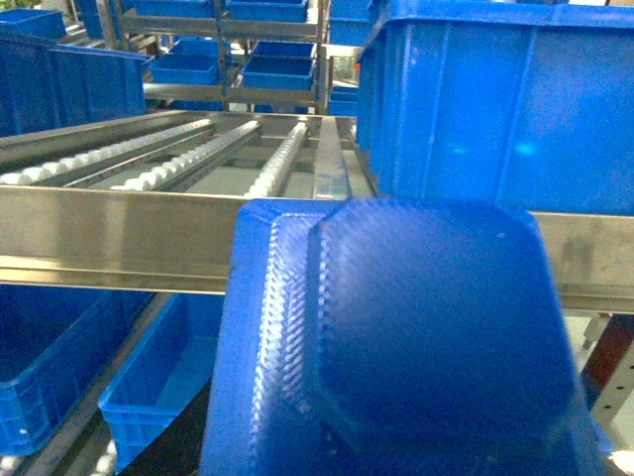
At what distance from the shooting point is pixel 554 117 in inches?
12.77

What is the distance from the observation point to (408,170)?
0.345m

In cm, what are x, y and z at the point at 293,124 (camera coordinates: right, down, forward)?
(-10.1, -38.1, 123.9)

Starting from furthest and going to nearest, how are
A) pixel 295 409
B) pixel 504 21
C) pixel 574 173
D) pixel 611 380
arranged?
pixel 611 380 → pixel 574 173 → pixel 504 21 → pixel 295 409

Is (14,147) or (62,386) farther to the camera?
(62,386)

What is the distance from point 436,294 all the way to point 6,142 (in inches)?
28.80

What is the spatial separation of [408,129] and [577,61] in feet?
0.444

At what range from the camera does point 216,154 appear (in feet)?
2.535

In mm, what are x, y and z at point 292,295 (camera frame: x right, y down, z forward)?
(-5, 8, 65)

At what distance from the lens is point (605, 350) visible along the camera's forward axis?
2.349 ft

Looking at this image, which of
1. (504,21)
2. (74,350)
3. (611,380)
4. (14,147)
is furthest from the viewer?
(74,350)

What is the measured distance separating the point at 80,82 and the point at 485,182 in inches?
36.35

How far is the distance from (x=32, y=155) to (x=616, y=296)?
0.795 meters

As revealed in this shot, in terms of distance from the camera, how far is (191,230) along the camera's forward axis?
348 mm

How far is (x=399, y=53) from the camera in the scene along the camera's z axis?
0.322 m

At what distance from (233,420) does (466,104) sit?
1.066 feet

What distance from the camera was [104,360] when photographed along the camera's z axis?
925 mm

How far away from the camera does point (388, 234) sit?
2.59 inches

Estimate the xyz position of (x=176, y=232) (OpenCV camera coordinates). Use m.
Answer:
(-0.131, -0.013, 0.349)

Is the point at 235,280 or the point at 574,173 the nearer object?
the point at 235,280

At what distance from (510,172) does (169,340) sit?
792mm

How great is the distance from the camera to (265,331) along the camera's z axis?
6.4 centimetres

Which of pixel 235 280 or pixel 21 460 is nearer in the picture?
pixel 235 280
